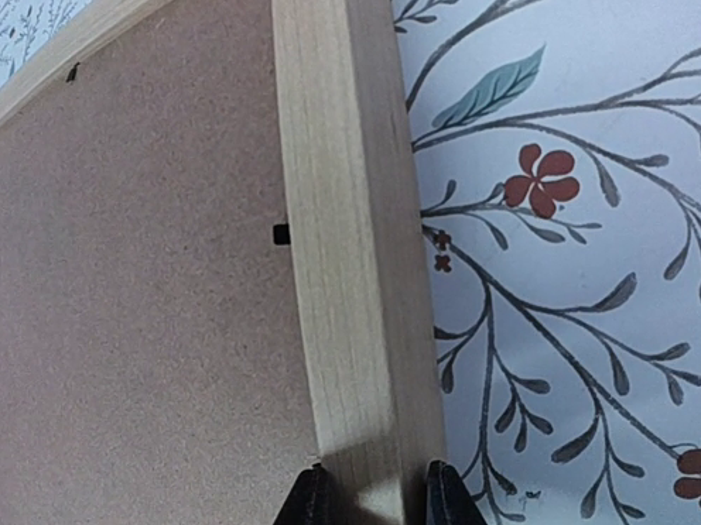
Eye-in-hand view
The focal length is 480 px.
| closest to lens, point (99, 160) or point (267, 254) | Point (267, 254) |
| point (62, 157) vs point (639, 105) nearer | Point (639, 105) |
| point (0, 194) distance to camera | 20.1 centimeters |
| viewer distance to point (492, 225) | 9.9 centimeters |
